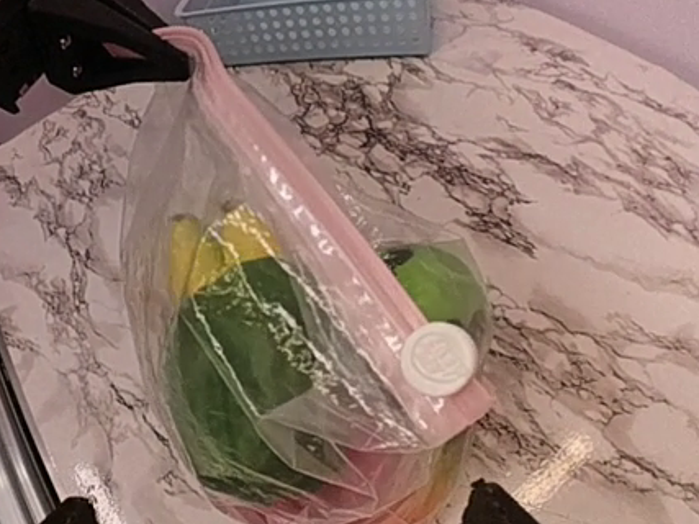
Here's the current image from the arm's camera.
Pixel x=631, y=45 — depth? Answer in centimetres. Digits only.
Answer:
58.3
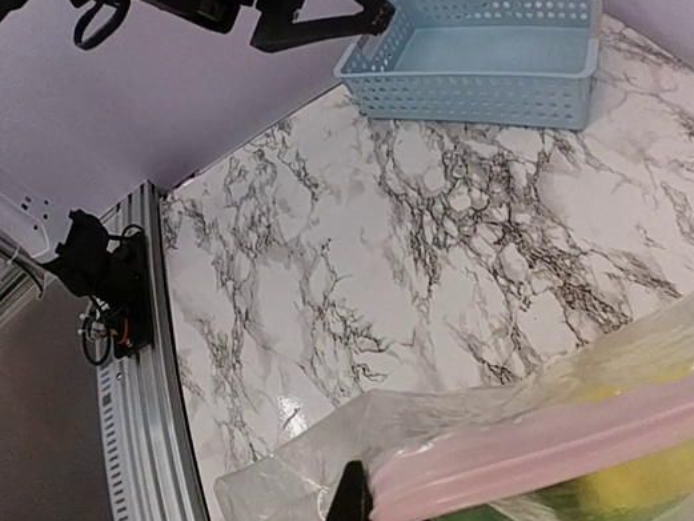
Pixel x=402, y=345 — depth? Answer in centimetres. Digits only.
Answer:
40.5
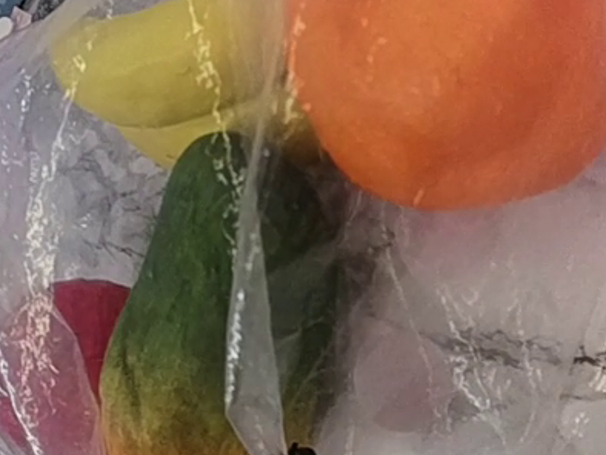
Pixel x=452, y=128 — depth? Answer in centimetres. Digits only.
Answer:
8.3
